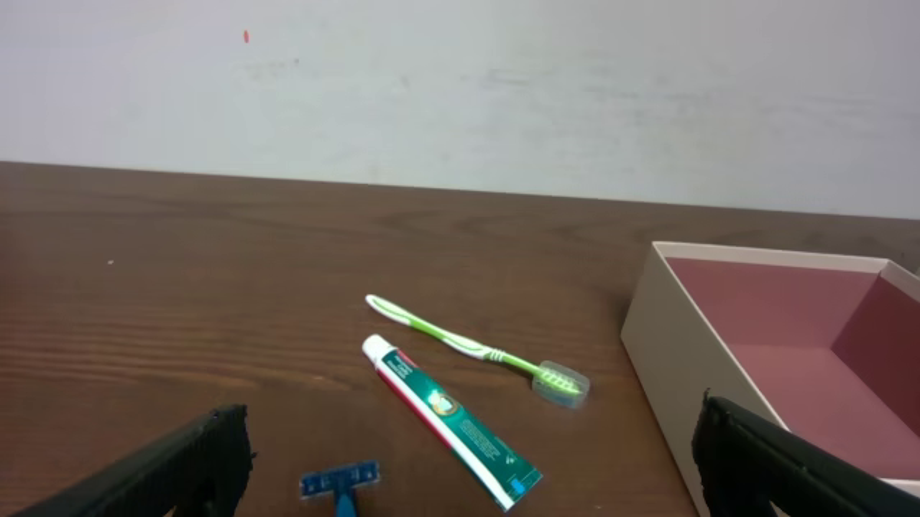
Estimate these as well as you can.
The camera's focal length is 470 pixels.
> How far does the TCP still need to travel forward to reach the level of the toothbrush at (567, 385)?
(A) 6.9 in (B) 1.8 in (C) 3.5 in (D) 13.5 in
A
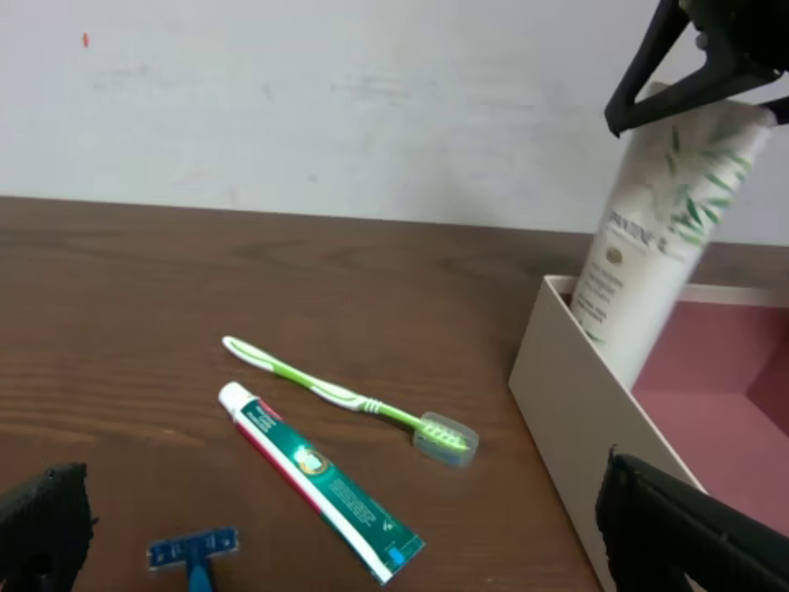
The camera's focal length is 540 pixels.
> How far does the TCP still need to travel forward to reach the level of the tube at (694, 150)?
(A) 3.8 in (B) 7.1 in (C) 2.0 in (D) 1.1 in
B
